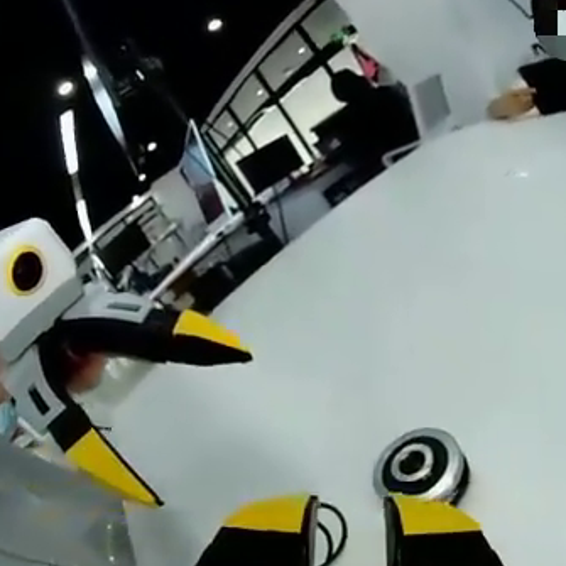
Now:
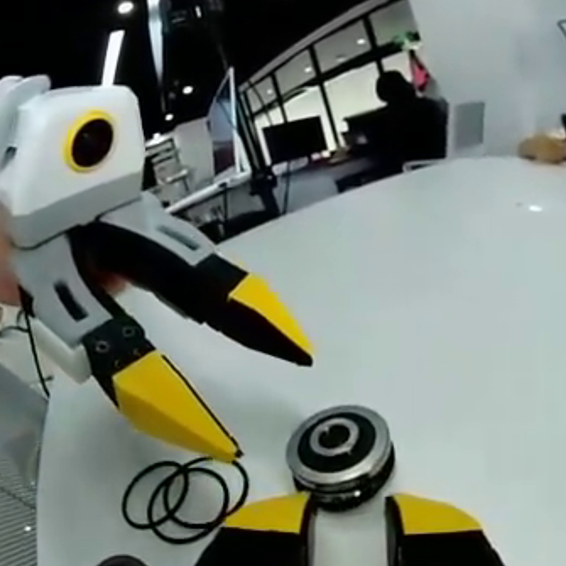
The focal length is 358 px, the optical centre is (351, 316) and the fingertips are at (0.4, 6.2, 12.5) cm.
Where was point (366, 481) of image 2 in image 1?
[449, 494]
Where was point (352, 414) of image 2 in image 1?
[421, 438]
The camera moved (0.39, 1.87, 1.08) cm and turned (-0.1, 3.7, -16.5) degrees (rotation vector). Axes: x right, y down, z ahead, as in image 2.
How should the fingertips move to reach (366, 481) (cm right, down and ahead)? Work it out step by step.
Same point in image 1: (449, 494)
Lens distortion: too large to triangulate
Depth by eye ~ 12.1 cm
Right of the camera ~ 0.5 cm
Down from the camera ~ 6.0 cm
From the fingertips = (right, down, depth) - fingertips = (0.5, 6.0, 12.1) - (0.4, 6.2, 12.5) = (0.1, -0.2, -0.4) cm
If I closed now, would that point be between the fingertips? yes
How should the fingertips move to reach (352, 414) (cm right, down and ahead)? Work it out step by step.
Same point in image 1: (421, 438)
Lens distortion: too large to triangulate
Depth by eye ~ 14.1 cm
Right of the camera = (x - centre x) * depth / focal length = (352 - 351) * 14.1 / 358 = 0.0 cm
Down from the camera = (y - centre y) * depth / focal length = (414 - 316) * 14.1 / 358 = 3.9 cm
From the fingertips = (right, down, depth) - fingertips = (0.0, 3.9, 14.1) - (0.4, 6.2, 12.5) = (-0.4, -2.3, 1.6) cm
If I closed now, would that point be between the fingertips? no
